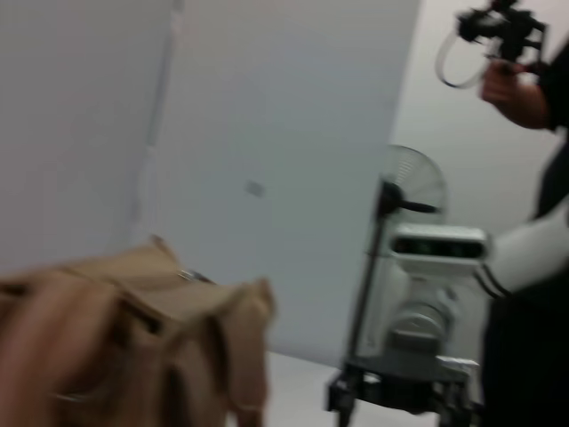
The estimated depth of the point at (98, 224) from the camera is 87cm.
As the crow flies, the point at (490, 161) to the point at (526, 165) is 13cm.
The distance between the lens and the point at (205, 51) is 90cm.
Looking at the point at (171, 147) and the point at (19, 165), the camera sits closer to the point at (19, 165).
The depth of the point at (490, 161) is 209cm.
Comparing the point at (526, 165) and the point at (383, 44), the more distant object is the point at (526, 165).
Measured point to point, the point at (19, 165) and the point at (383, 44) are 55cm apart.
